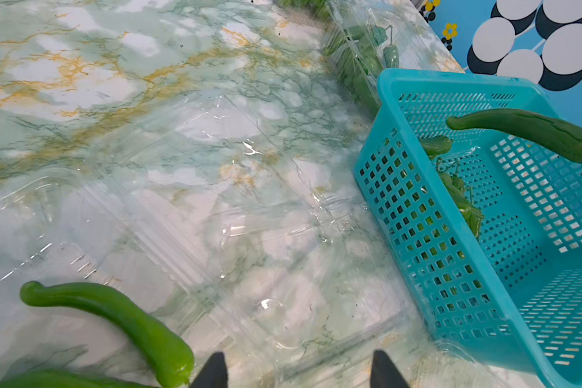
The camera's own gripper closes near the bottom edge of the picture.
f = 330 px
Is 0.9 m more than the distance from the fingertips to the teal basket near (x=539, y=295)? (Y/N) Y
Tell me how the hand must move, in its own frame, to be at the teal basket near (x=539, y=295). right by 0.285 m, then down by 0.193 m, then forward by 0.222 m
